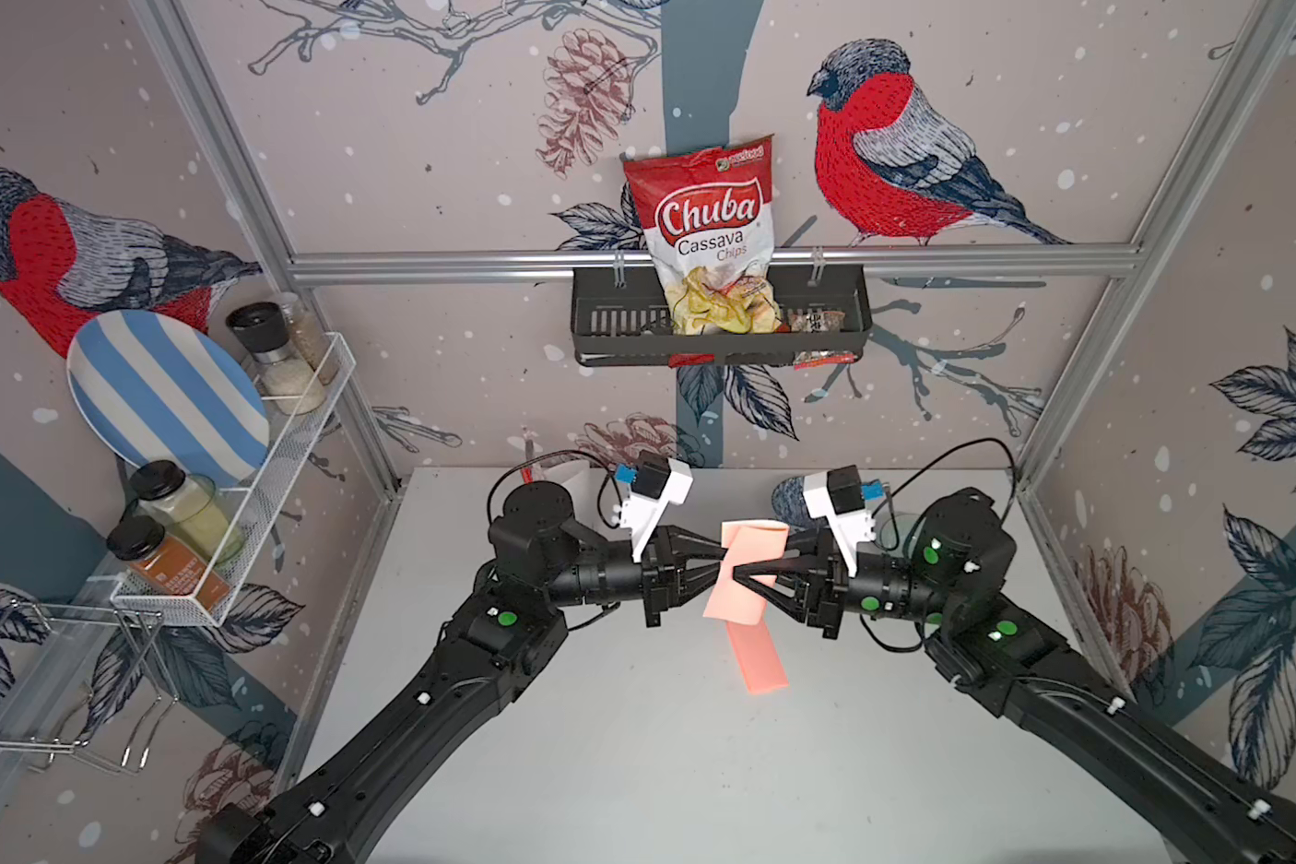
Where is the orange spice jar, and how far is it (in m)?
(176, 568), 0.634 m
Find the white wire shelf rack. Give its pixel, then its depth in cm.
(239, 545), 72.3 cm
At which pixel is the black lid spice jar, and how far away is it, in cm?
(288, 385), 84.2 cm
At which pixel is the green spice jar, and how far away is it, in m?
(189, 507), 0.656 m
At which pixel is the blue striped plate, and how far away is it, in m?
(197, 409), 0.753 m
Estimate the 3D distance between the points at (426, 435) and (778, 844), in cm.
89.3
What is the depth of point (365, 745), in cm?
46.5
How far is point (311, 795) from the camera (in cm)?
43.4
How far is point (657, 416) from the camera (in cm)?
120.4
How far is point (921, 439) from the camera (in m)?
1.247
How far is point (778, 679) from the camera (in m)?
0.990
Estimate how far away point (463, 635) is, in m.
0.548
